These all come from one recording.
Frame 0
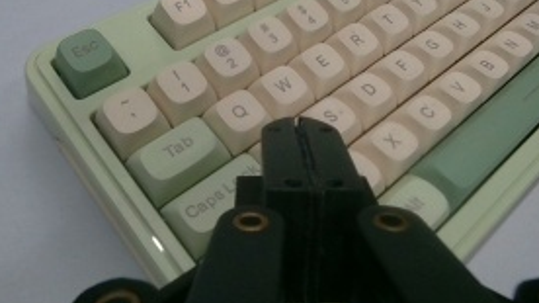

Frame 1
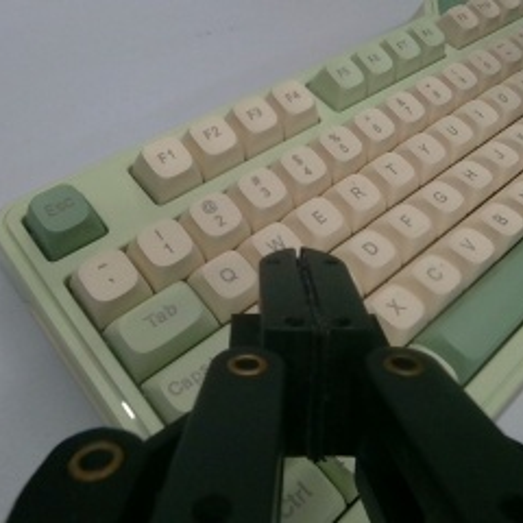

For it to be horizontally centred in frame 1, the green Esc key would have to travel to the right.
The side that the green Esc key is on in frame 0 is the left.
